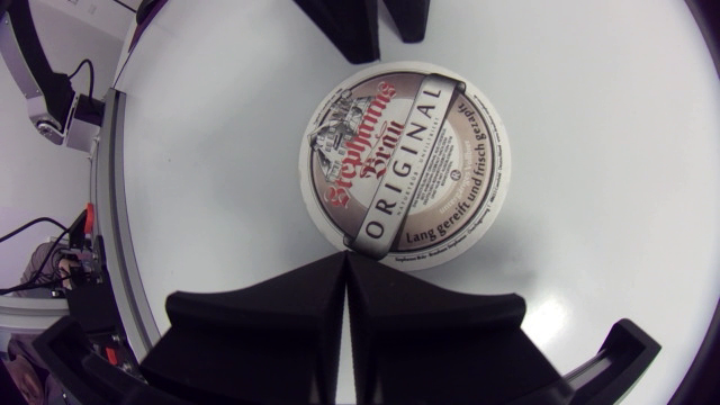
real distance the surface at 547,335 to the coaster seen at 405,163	4.5 inches
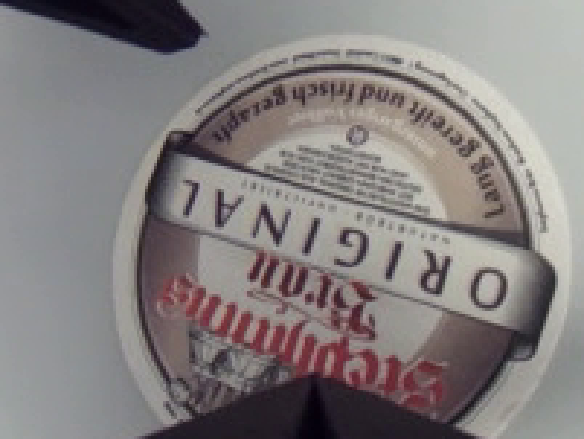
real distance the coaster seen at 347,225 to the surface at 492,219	1.2 inches
